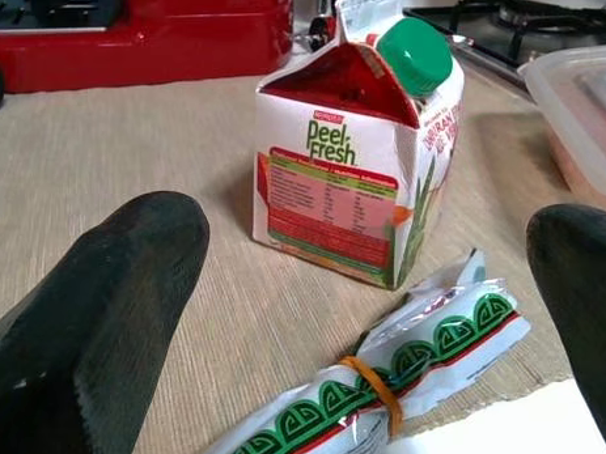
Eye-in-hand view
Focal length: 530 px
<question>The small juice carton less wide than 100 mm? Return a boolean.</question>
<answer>True</answer>
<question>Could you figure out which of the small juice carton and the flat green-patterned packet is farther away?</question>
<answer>The small juice carton</answer>
